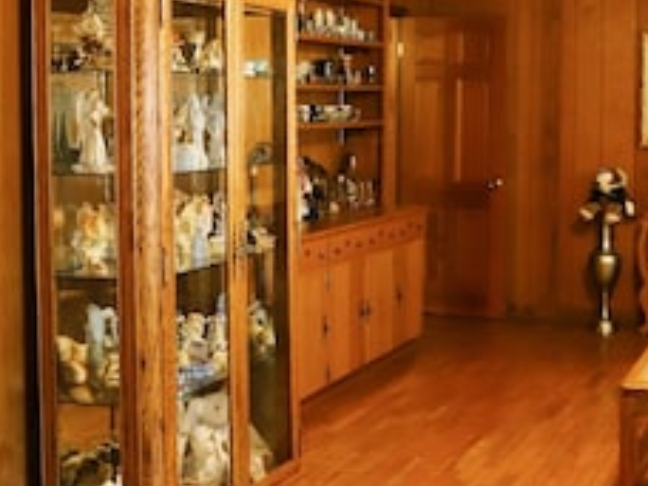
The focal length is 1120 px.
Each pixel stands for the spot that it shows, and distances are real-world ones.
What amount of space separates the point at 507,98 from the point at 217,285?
3.87 m

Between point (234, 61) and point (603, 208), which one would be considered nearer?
point (234, 61)

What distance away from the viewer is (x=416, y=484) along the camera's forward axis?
14.1 ft

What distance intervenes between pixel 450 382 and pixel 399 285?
648 mm

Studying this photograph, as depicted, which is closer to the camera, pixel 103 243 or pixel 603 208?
pixel 103 243

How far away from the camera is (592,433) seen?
15.8 feet

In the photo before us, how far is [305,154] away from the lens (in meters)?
5.95

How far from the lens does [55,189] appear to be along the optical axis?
345 centimetres

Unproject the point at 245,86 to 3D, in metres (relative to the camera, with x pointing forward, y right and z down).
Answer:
(3.70, -0.25, -0.51)

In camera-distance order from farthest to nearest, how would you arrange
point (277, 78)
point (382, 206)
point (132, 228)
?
point (382, 206)
point (277, 78)
point (132, 228)

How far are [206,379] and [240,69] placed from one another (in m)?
0.99

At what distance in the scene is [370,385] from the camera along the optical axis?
5692 mm

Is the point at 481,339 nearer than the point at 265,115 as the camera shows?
No

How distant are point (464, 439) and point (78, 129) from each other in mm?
2241

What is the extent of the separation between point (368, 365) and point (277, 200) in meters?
2.15

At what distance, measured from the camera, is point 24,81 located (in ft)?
11.3

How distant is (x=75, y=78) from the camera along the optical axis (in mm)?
3393

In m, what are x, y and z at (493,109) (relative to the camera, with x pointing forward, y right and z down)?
(7.10, 1.09, -0.86)

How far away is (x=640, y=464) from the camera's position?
3.93 m

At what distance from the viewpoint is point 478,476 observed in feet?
14.3

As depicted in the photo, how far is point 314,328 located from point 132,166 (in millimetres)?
2103

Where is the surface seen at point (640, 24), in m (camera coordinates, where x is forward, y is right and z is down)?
(6.70, 1.97, -1.36)

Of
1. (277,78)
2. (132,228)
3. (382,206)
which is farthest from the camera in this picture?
(382,206)
